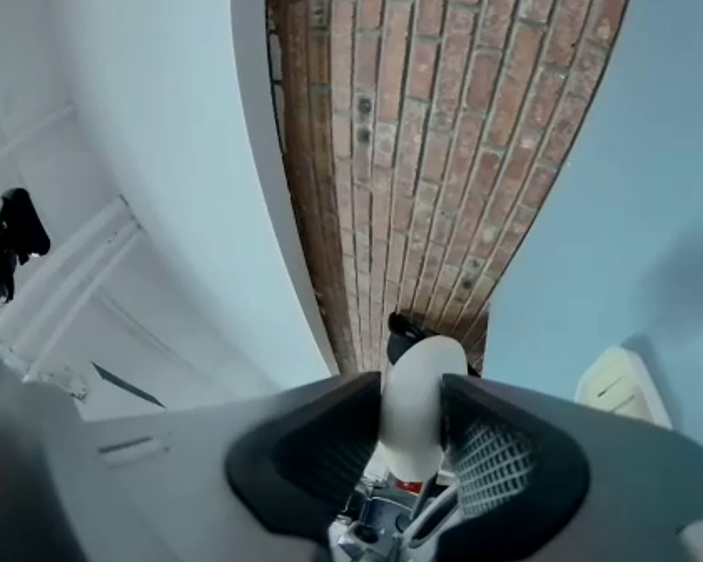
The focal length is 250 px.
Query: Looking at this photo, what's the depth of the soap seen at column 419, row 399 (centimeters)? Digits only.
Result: 10.0
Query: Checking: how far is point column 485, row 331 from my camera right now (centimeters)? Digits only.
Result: 84.8
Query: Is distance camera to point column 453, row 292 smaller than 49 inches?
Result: yep
